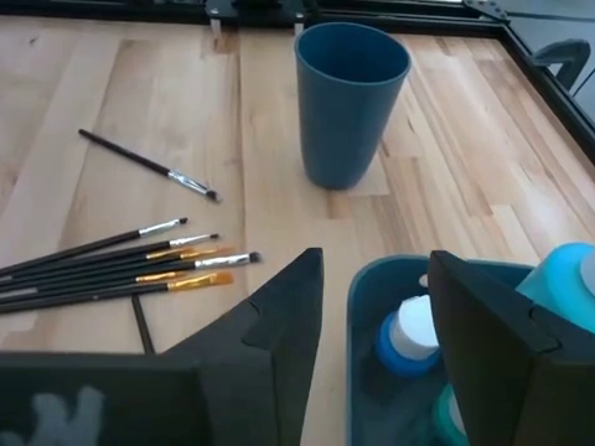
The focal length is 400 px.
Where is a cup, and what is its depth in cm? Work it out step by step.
Pixel: (352, 60)
Opposite edges: (298, 108), (395, 102)
Size in pixels = √((395 − 298)² + (108 − 102)²) = 97 px
True size ≈ 7.5 cm
Distance from the camera = focal length × true size ÷ size in pixels = 400 × 7.5 ÷ 97 = 30.9 cm
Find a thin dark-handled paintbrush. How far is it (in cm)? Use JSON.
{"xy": [129, 236], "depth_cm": 31.1}
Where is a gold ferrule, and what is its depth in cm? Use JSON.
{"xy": [220, 278], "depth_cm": 30.1}
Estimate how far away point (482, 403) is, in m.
0.075
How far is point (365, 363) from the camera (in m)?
0.269
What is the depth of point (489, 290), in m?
0.080
